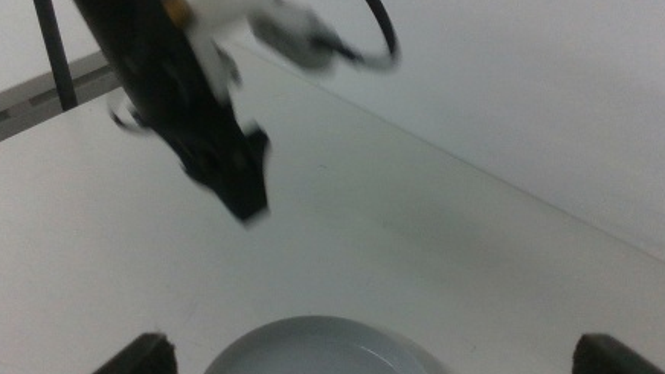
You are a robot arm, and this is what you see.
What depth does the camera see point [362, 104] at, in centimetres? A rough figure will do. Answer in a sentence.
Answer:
Point [362, 104] lies at roughly 83 centimetres from the camera.
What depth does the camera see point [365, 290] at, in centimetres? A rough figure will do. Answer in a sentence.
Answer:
Point [365, 290] lies at roughly 61 centimetres from the camera.
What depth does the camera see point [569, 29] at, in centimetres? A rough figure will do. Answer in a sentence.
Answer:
Point [569, 29] lies at roughly 60 centimetres from the camera.
